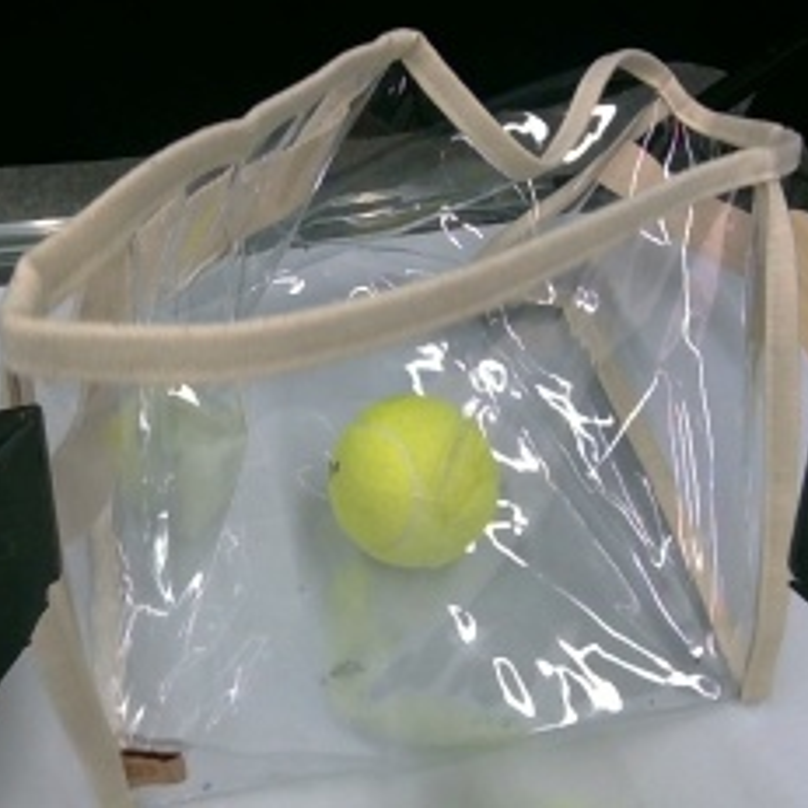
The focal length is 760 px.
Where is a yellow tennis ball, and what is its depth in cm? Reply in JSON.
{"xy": [414, 480], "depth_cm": 27.4}
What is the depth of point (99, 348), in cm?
11.5
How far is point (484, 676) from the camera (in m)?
0.296
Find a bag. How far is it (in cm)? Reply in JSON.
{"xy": [596, 547], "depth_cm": 32.9}
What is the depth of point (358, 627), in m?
0.304
